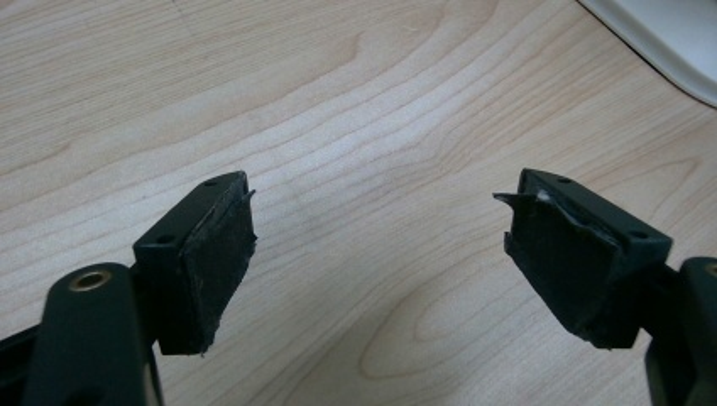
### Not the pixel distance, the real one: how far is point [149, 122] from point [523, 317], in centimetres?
~17 centimetres

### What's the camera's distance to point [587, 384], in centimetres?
Looks like 12 centimetres.

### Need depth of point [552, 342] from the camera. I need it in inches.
That's 5 inches.

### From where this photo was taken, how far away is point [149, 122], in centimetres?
15 centimetres.

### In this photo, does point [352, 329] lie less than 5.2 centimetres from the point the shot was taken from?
Nope

